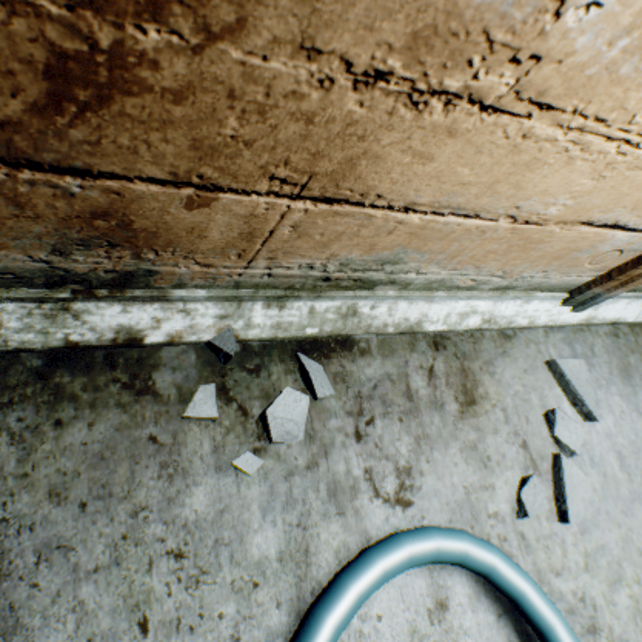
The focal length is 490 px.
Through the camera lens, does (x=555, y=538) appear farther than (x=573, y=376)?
No

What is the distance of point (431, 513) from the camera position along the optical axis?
157 cm

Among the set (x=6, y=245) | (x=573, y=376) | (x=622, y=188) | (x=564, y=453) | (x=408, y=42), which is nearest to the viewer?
(x=408, y=42)

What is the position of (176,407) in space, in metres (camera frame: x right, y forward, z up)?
(-0.39, 1.35, -0.22)

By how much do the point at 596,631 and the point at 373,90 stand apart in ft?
5.96

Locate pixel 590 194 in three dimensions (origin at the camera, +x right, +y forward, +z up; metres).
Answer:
(0.70, 1.24, 0.33)

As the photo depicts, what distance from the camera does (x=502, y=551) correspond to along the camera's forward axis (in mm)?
1502

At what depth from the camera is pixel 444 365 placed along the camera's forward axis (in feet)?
5.97

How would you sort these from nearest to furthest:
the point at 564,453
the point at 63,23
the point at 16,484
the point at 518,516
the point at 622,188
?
the point at 63,23 → the point at 16,484 → the point at 622,188 → the point at 518,516 → the point at 564,453

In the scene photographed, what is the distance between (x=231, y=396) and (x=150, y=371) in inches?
9.2

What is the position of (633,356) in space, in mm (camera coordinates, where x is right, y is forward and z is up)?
(1491, 2368, -157)

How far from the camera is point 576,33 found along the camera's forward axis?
715mm

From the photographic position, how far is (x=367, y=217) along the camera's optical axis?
3.70 feet

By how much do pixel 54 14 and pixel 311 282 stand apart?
0.95 metres

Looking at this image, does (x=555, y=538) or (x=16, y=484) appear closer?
(x=16, y=484)

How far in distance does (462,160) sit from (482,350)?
110cm

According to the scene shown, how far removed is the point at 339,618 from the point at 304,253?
873mm

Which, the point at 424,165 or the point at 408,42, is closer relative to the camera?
the point at 408,42

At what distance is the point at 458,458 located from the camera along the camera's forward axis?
1.69m

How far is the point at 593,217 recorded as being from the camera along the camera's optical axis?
139 centimetres

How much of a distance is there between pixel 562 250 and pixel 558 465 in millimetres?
794

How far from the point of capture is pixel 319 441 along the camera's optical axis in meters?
1.49

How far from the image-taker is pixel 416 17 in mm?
634
